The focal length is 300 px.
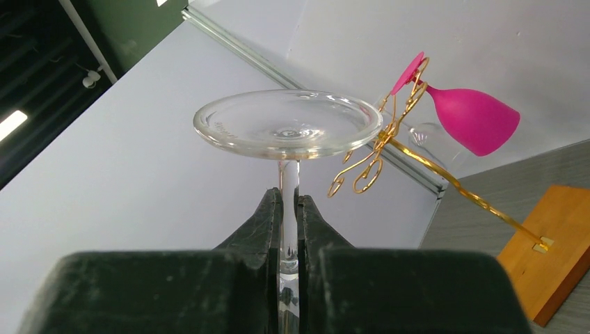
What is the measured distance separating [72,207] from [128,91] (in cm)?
32.6

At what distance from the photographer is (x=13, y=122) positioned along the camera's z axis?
6.571 feet

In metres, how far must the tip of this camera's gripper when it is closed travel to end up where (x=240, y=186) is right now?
0.678

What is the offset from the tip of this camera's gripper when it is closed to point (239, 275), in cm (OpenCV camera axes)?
(-0.4, -0.4, -11.4)

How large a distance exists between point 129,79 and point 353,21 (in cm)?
60.5

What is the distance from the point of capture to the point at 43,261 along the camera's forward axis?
66.6cm

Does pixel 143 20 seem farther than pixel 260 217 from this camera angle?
Yes

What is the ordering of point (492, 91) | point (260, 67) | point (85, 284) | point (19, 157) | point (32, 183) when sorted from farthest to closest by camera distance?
point (19, 157)
point (260, 67)
point (32, 183)
point (492, 91)
point (85, 284)

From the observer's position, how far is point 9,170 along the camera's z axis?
211.0 cm

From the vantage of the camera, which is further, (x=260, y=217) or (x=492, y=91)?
(x=492, y=91)

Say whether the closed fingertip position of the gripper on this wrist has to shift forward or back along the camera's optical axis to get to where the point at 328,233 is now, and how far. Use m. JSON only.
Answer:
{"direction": "back", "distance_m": 0.055}

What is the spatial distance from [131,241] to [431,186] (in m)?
0.849

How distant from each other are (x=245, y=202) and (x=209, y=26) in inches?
20.62

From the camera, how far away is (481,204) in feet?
1.515

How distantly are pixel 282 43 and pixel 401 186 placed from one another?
544mm

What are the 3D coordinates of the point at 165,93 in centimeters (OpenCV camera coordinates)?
(-36.3, -20.5, 82.6)

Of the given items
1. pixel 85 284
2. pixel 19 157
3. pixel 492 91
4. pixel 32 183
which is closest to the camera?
pixel 85 284

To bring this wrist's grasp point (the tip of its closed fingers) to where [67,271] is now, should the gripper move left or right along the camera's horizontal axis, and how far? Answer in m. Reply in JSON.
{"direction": "left", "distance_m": 0.022}

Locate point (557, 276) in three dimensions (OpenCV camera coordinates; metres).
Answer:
(0.361, 0.150, 0.411)

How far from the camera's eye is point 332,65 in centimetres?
77.9

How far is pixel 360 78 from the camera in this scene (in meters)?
0.760

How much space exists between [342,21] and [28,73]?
219.0 cm

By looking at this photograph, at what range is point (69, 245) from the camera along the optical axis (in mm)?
684

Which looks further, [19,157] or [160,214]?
[19,157]

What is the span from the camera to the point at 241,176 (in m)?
0.817

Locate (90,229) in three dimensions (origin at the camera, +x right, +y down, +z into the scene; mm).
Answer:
(-486, 146, 701)

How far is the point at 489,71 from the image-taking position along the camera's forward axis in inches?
21.88
